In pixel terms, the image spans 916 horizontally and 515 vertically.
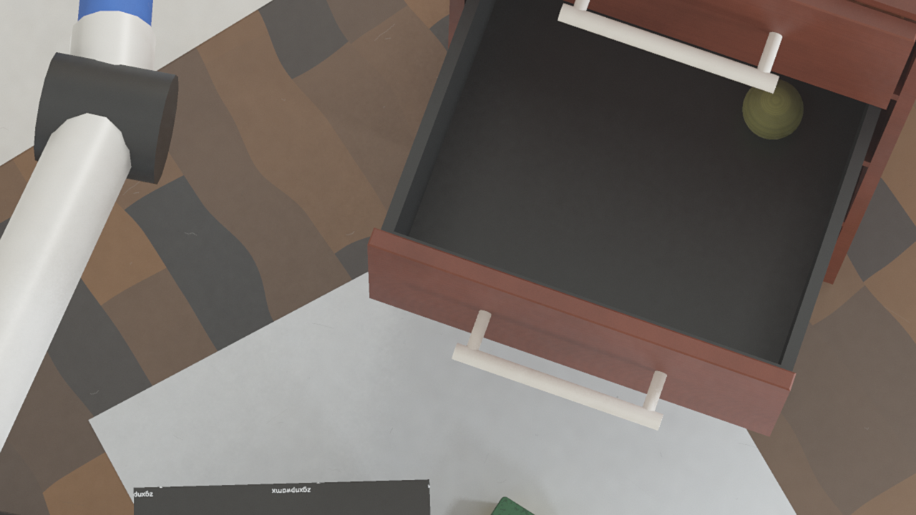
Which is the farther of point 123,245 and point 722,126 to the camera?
point 123,245

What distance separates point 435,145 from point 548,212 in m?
0.09

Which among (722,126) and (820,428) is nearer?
(722,126)

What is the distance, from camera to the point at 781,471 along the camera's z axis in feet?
8.65

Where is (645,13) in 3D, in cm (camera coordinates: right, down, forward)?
(11.6, -15.0, 222.7)

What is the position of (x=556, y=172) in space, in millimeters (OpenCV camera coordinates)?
(65, -56, 2378)

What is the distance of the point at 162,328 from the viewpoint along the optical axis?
2657 mm

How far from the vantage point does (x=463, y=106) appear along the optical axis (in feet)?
7.84

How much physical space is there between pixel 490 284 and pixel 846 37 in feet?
0.88

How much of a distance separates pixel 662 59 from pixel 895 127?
0.589 feet

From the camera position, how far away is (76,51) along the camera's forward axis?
2464mm

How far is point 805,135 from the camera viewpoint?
2.39 meters

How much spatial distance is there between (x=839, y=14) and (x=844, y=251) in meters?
0.49

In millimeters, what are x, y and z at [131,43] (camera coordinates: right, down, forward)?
(-222, -145, 2461)

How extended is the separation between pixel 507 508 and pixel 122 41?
442mm

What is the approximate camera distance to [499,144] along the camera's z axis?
2.38 meters

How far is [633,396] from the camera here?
8.689 feet

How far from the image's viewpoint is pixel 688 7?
2192 mm

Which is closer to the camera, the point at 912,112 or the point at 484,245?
the point at 484,245

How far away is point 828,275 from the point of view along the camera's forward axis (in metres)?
2.65

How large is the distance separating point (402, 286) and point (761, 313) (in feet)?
0.79
